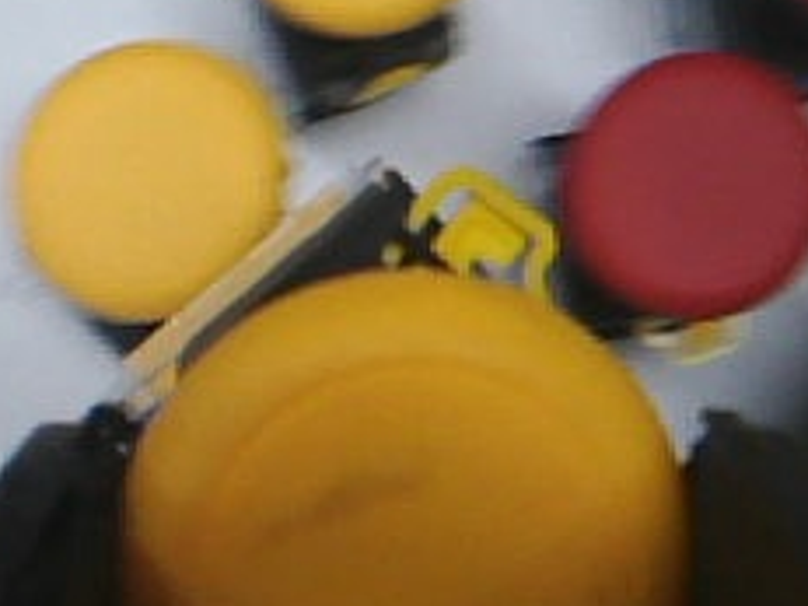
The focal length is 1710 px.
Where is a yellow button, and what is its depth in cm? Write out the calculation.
Location: (407, 534)
Opposite edges: (124, 565), (683, 565)
Size in the image = 683 − 124 = 559 px
Real size ≈ 3.8 cm
Distance = focal length × real size / size in the image = 1710 × 3.8 / 559 = 11.6 cm
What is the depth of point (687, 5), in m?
0.307
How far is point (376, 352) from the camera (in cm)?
11.6
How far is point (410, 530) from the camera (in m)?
0.114
